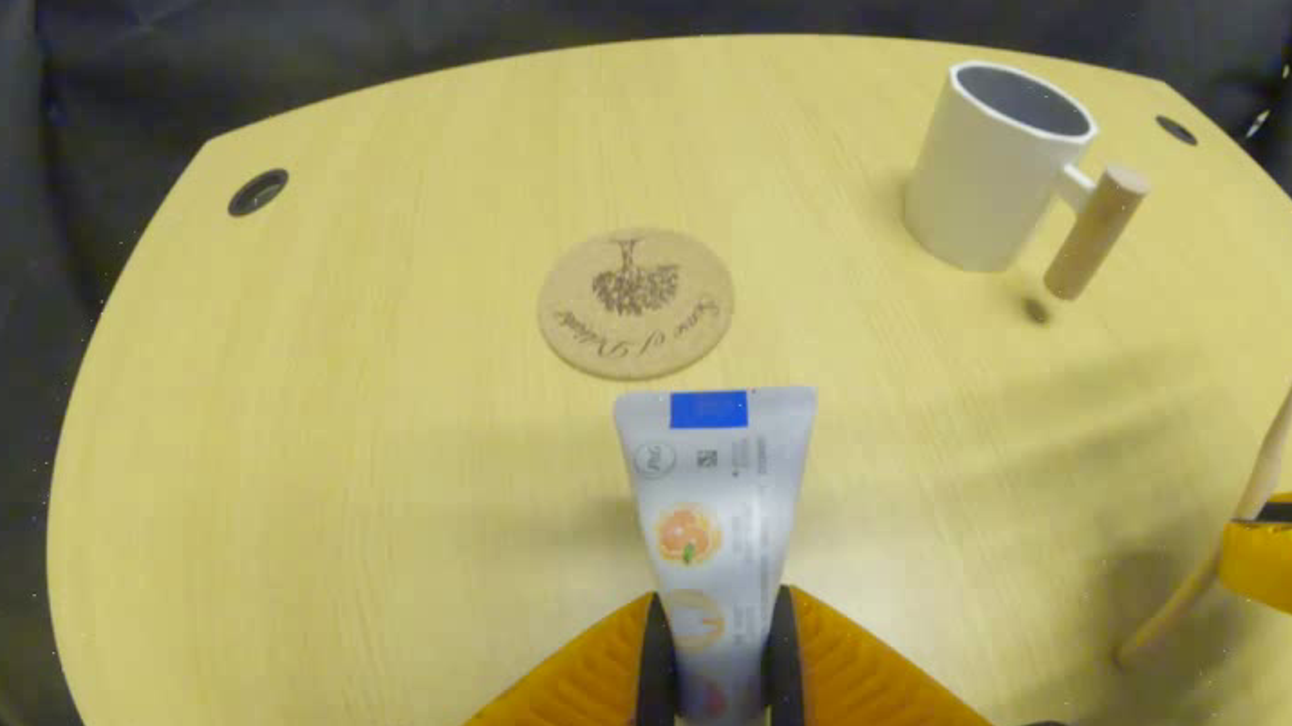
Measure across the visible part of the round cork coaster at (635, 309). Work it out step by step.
True size ≈ 10.0 cm
Edge pixels: (539, 303), (730, 303)
Size in pixels = 730 − 539 = 191 px
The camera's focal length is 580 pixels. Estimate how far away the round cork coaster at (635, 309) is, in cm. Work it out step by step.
Depth = focal length × true size / size in pixels = 580 × 10.0 / 191 = 30.4 cm
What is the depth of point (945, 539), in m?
0.22
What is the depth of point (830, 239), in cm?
32.4
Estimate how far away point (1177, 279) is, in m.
0.32
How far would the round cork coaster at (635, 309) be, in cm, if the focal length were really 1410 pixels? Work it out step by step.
Depth = focal length × true size / size in pixels = 1410 × 10.0 / 191 = 73.8 cm
